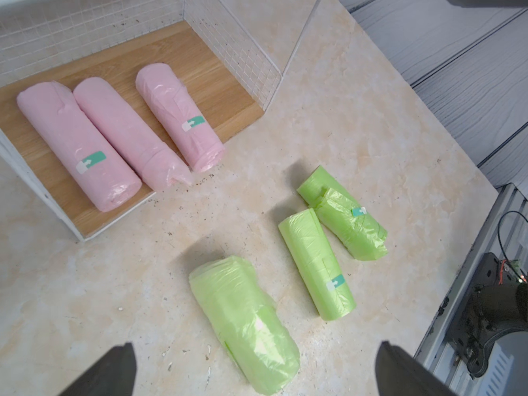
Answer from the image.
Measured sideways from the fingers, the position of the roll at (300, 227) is 7 centimetres right.
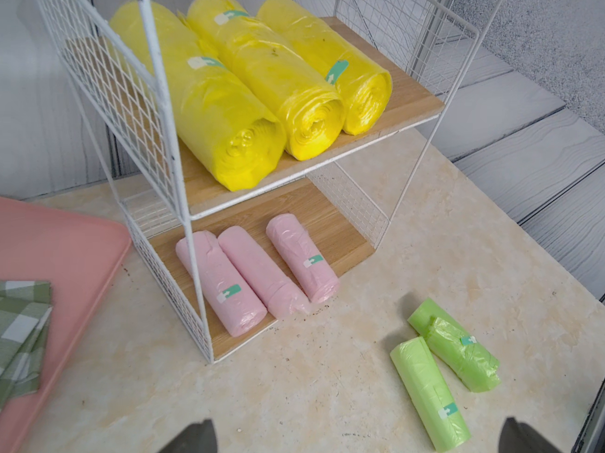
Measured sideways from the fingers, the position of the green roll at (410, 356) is 8 centimetres right.
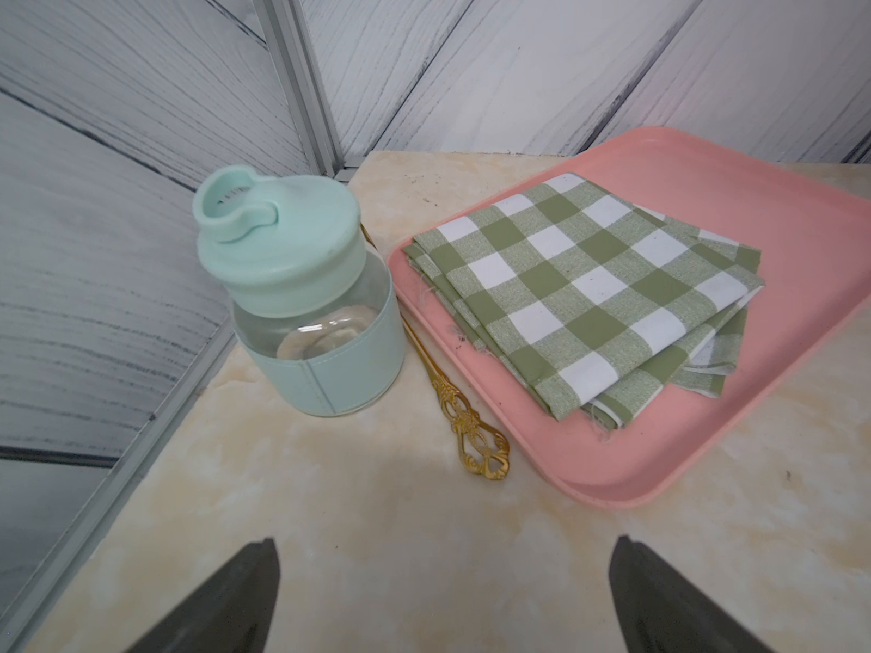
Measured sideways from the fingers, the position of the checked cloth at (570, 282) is 9 centimetres right.
